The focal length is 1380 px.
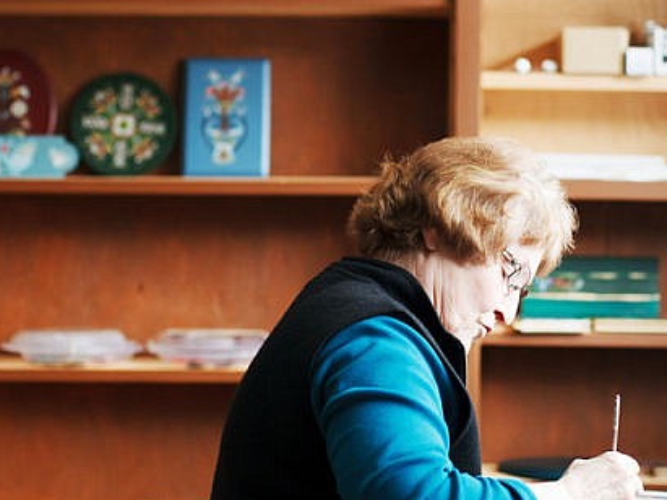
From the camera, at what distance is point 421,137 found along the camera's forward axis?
3.53 meters

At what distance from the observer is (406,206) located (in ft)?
6.07

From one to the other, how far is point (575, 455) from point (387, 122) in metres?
0.99

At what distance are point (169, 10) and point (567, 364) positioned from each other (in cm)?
135

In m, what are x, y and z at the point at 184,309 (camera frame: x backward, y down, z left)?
(-3.58, 0.15, 0.39)

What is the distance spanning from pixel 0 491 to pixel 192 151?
3.35ft

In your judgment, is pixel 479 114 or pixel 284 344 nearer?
pixel 284 344

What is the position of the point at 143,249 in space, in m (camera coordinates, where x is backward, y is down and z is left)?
(-3.58, 0.00, 0.49)

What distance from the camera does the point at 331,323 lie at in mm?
1645

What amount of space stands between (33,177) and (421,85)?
100 centimetres

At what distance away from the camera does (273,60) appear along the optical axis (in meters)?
3.56

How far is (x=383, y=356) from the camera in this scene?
1.59 m

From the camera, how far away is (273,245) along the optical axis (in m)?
3.57

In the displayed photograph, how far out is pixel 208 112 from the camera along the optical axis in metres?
3.49

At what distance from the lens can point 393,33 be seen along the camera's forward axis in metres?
3.54

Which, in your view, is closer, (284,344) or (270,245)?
(284,344)

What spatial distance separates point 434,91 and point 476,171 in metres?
1.72

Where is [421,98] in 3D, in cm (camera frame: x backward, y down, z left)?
(-353, -39, -23)

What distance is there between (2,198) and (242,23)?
2.53 feet

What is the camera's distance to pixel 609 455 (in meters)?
1.75
